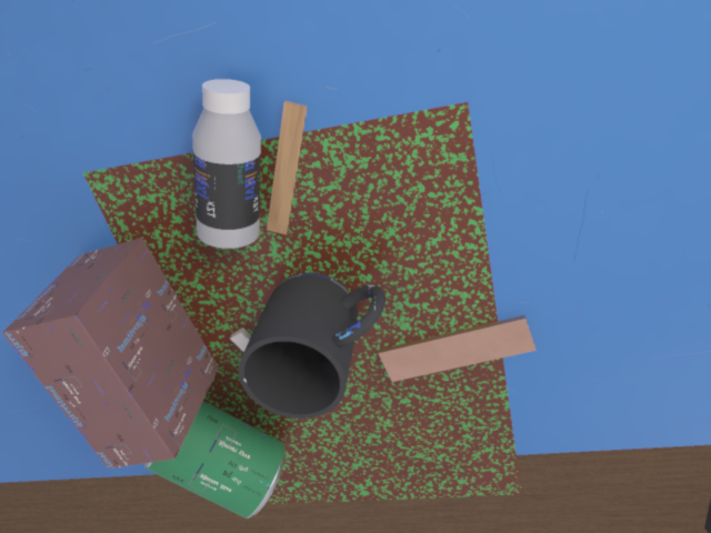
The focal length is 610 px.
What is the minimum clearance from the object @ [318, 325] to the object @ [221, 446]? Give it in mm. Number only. 98
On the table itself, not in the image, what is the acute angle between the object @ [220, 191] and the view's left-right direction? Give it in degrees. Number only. 84
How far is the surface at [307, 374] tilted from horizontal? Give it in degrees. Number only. 89
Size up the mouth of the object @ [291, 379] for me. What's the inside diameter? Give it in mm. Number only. 70
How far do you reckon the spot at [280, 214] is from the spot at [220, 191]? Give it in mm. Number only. 63
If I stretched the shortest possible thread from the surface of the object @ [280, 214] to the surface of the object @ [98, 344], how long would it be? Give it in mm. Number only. 104
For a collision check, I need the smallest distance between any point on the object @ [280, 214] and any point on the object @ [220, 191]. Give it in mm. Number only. 9
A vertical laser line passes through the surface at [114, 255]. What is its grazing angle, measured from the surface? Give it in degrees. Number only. 0
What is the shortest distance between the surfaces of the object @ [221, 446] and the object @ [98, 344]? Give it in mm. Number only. 7
